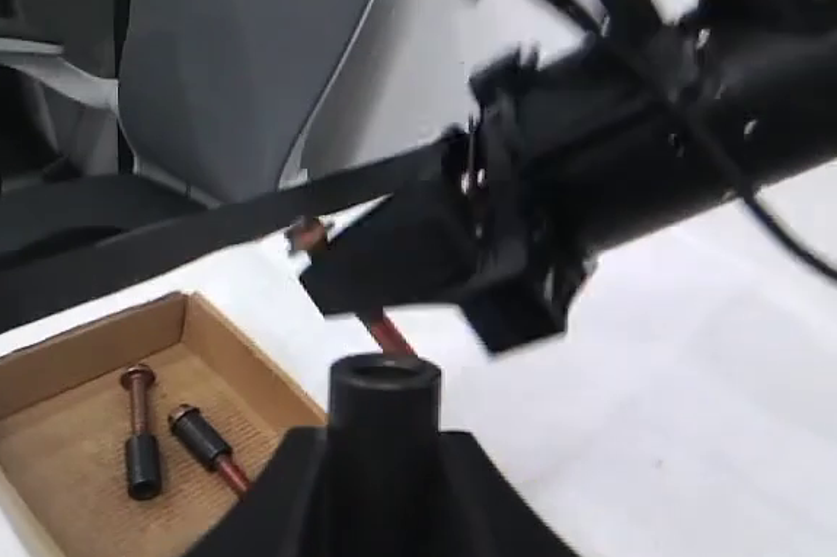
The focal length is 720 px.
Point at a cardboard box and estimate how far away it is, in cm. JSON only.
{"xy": [40, 415], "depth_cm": 42.3}
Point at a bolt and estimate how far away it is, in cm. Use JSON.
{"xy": [136, 378], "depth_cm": 44.2}
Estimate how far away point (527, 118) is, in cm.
18.8
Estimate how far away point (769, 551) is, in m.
0.429
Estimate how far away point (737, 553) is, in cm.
42.5
